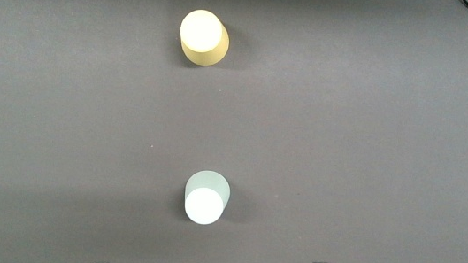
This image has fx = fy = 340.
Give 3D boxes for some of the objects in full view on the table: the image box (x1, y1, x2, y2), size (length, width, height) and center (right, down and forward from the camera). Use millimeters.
- yellow cylinder: [180, 10, 229, 66], [65, 63, 89], [-41, -135, 518] mm

